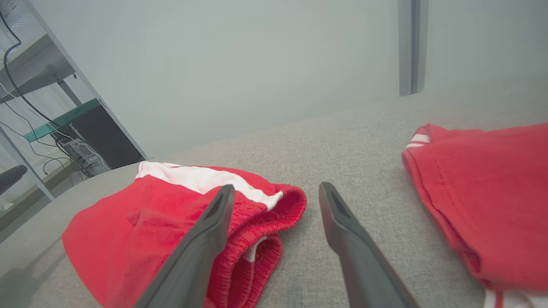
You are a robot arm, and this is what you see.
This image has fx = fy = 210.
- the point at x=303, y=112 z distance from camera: 68.6 cm.
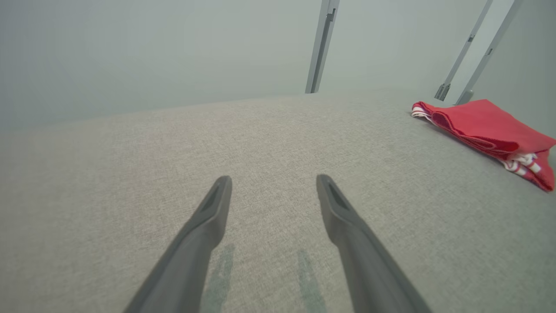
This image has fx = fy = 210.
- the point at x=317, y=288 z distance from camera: 12.6 cm.
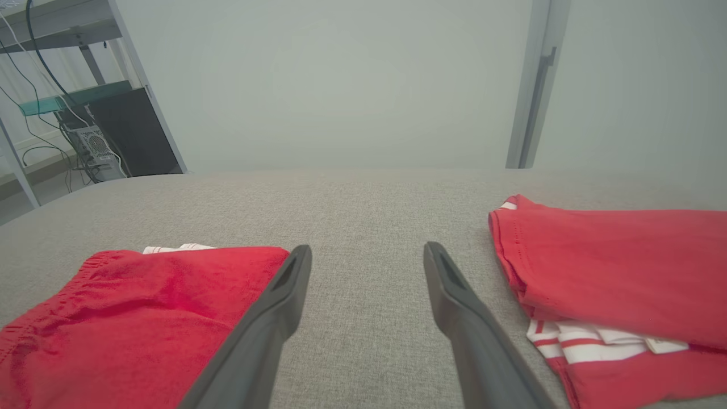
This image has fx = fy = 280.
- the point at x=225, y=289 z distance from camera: 18.9 cm.
